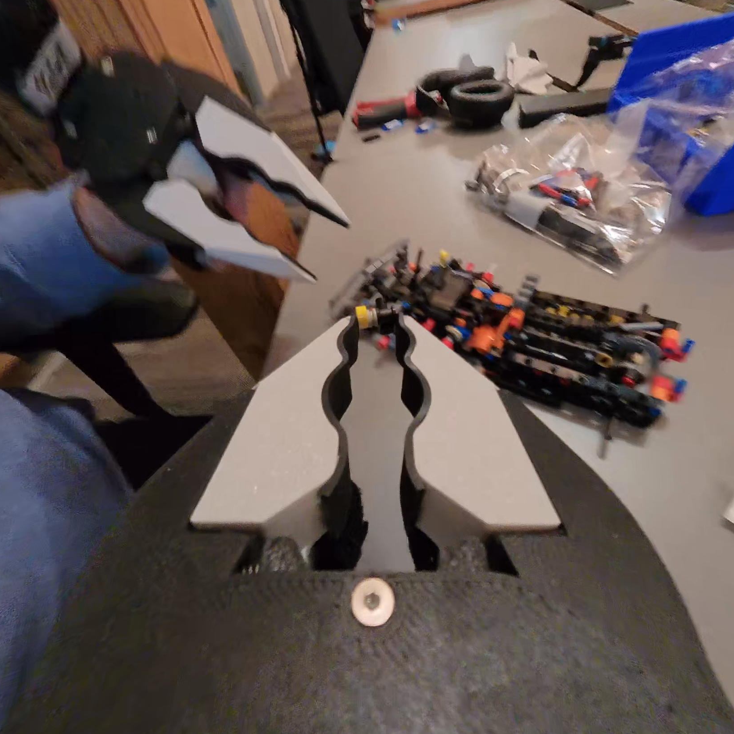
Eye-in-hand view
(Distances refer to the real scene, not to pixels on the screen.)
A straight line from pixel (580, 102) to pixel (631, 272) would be 14 in long.
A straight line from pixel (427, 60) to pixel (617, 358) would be 39 in long.
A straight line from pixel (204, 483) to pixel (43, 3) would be 9 in long.
